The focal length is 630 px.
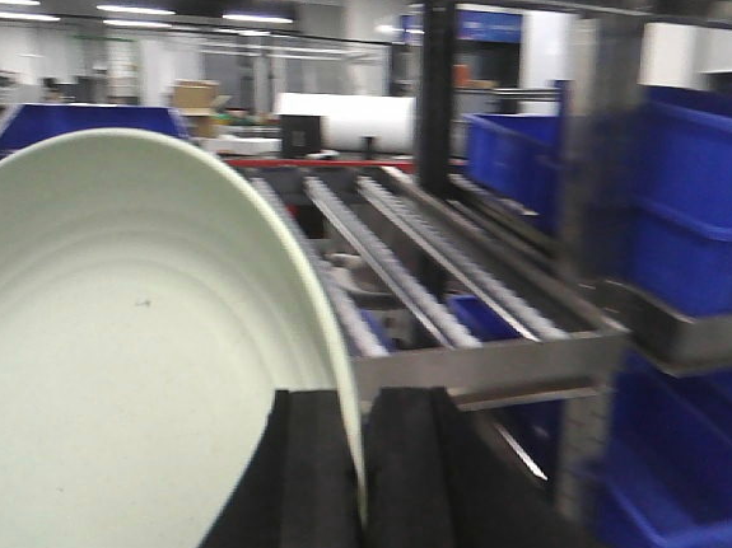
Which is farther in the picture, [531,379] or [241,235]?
[531,379]

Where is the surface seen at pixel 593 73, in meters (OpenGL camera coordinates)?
(0.305, 0.270, -0.847)

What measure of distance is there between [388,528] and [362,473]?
13 millimetres

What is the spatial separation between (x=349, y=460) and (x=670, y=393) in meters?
1.502

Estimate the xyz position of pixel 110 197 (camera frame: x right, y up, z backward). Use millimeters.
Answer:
(-71, 21, -174)

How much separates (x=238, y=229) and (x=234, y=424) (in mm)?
50

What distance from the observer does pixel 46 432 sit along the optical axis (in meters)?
0.173

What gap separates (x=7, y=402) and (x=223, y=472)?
6.7 cm

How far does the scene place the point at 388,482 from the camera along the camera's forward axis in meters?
0.087

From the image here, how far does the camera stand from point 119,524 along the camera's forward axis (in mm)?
163

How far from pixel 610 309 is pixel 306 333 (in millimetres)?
926

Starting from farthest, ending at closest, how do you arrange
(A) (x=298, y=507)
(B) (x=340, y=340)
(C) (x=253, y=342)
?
(C) (x=253, y=342)
(B) (x=340, y=340)
(A) (x=298, y=507)

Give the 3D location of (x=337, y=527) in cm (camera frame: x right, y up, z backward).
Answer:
(-0.3, -3.1, -7.8)

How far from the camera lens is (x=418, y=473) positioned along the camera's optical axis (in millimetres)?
88

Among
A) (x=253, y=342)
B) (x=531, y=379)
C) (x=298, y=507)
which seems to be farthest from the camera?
(x=531, y=379)

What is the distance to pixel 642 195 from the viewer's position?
0.967 metres

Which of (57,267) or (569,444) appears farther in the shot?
(569,444)

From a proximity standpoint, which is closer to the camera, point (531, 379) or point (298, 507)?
point (298, 507)

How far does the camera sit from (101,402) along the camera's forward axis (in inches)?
6.71

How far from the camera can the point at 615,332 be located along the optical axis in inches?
35.21

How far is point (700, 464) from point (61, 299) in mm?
1471

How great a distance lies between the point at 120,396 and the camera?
0.554 ft

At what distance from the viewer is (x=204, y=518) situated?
164mm
